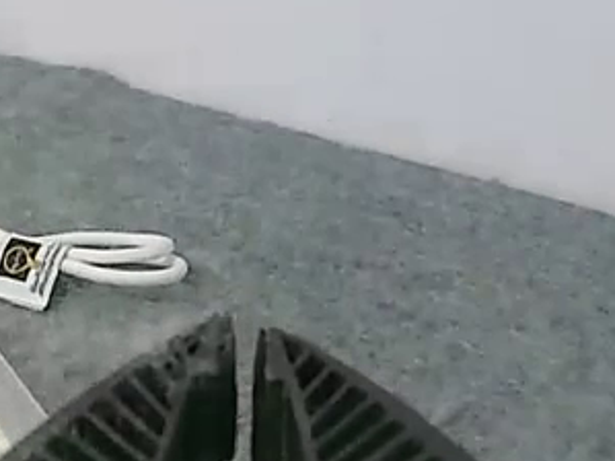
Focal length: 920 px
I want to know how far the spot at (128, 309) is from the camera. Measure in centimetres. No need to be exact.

36 cm.

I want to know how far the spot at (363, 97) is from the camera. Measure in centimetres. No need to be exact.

51 cm.

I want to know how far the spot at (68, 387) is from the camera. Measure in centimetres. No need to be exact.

33 cm.

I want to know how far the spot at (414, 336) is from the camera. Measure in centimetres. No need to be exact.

36 cm.

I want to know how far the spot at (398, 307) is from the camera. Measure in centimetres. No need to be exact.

37 cm.

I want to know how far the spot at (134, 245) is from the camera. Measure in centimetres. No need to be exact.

39 cm.

